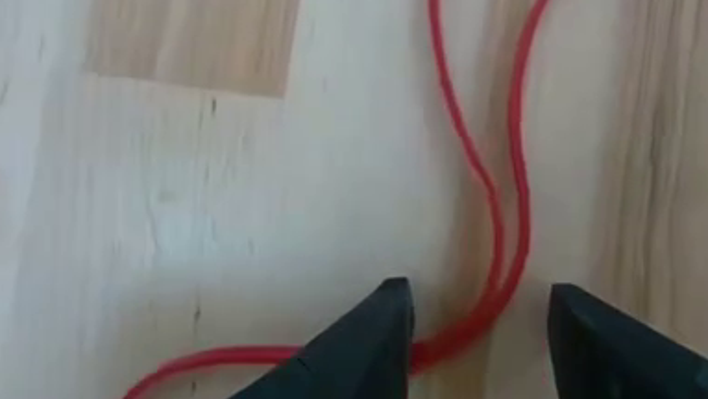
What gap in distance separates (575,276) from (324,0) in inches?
2.45

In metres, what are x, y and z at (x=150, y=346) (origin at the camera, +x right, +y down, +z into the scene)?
(-0.034, 0.025, 0.106)

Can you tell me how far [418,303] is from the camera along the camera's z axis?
0.101 metres

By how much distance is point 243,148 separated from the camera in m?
0.103

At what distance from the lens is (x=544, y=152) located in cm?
9.7

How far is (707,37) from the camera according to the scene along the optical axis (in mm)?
94

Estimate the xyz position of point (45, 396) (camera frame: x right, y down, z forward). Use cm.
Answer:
(-5.2, 3.4, 10.8)

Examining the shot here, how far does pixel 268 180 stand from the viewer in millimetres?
103

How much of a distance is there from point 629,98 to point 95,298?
0.096 m

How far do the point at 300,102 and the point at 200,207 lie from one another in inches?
0.96

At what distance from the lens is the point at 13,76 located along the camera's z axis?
0.350 ft

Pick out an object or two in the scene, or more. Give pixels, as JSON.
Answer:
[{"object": "red rubber band", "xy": [524, 205]}]

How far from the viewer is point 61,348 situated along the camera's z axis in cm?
10.8

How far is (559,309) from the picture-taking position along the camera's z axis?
93mm
